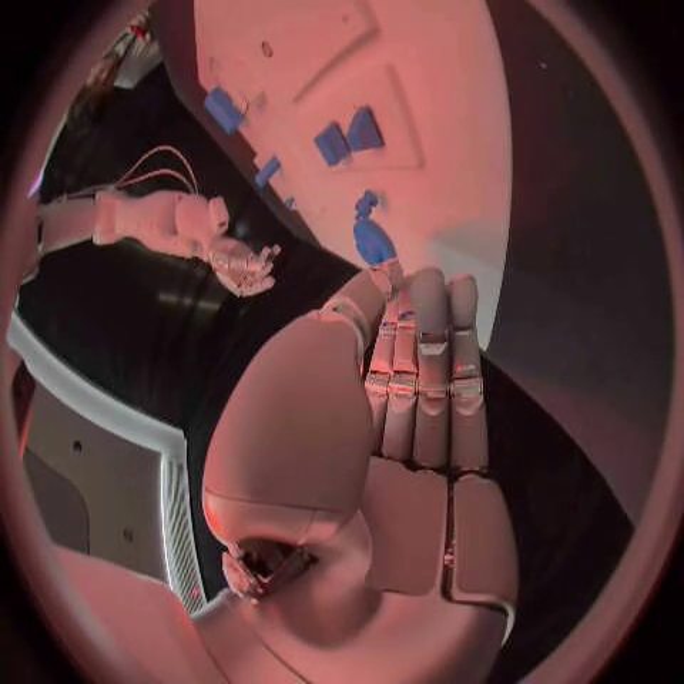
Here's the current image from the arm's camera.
**How far from the camera would you say the surface at (402,147) is?
a. 1.4 cm b. 2.6 cm c. 4.6 cm d. 8.3 cm**
d. 8.3 cm

**camera to the surface at (214,385) distance pls
a. 744.6 cm b. 114.0 cm c. 398.3 cm d. 213.1 cm**
b. 114.0 cm

**Is the surface at (394,207) or is the surface at (338,138) the farther one from the camera?
a. the surface at (338,138) b. the surface at (394,207)**
b. the surface at (394,207)

